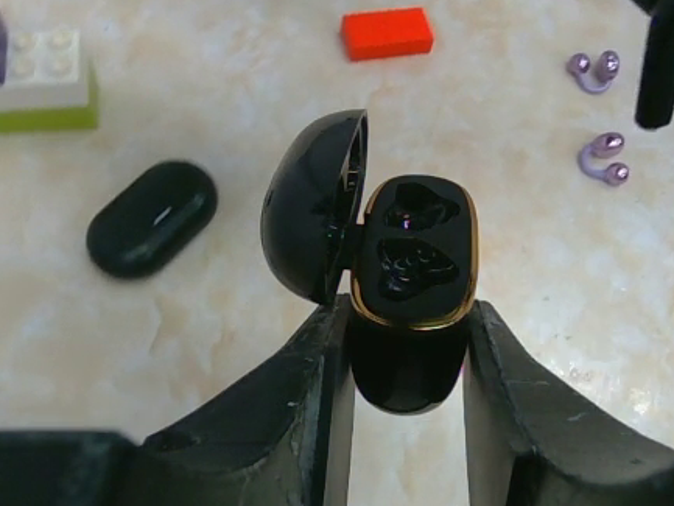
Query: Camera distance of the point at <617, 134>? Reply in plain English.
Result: From the lens, the point at <617, 134> is about 36 cm away.
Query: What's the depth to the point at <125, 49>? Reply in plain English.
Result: The camera sees the point at <125, 49> at a depth of 38 cm.
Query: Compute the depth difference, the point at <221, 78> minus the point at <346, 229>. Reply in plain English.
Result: Relative to the point at <346, 229>, the point at <221, 78> is further back by 26 cm.
